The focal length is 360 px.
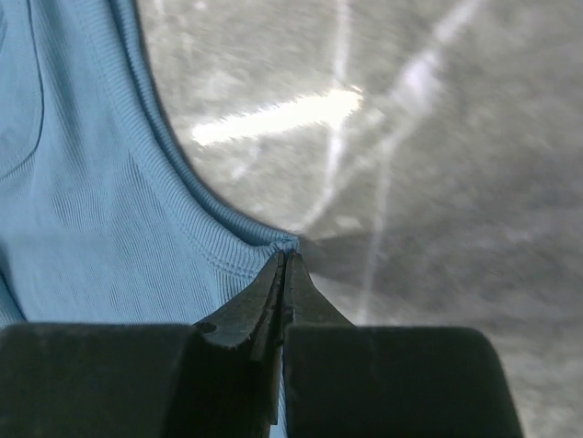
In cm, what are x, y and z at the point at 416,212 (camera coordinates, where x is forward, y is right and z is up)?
(12.9, 4.5, 0.2)

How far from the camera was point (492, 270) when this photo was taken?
0.125m

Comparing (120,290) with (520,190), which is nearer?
(520,190)

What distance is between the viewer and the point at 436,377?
0.031 meters

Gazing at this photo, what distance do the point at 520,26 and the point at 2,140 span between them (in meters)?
0.241

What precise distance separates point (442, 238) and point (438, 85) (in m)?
0.053

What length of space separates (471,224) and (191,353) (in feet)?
0.374

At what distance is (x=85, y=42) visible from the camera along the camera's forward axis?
0.158 metres

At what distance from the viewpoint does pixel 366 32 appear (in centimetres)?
11.8

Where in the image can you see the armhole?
(228, 247)

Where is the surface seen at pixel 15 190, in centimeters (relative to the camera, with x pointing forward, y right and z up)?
(20.4, -15.4, 1.6)

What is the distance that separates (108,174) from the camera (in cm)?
17.4

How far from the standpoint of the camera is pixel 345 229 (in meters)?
0.141

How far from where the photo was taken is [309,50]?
0.414 feet

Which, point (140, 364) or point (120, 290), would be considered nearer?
point (140, 364)

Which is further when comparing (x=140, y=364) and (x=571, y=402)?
(x=571, y=402)

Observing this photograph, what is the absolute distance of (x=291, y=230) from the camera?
151 mm

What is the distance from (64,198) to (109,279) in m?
0.048
